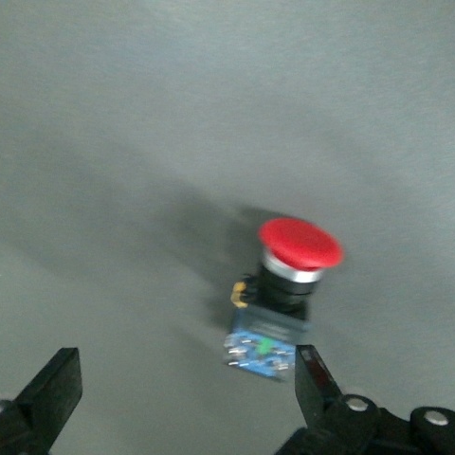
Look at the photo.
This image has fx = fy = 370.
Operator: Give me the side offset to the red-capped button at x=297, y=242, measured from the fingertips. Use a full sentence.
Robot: Measured left/right from the fingertips, the red-capped button at x=297, y=242 sits 4.9 centimetres right.
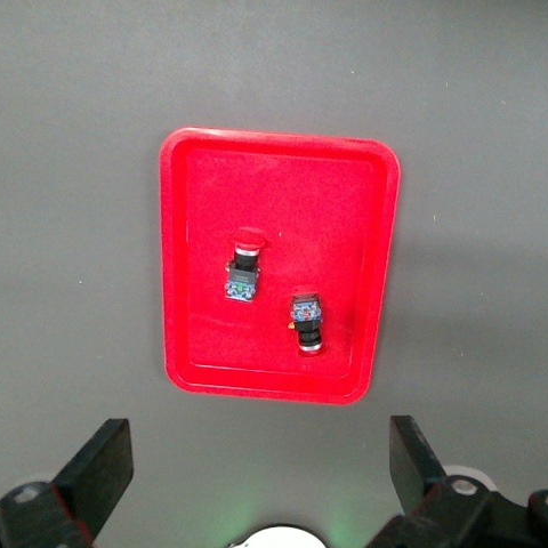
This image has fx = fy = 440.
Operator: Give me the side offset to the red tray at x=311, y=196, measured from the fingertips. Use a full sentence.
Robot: Measured left/right from the fingertips, the red tray at x=311, y=196 sits 3.4 centimetres right.
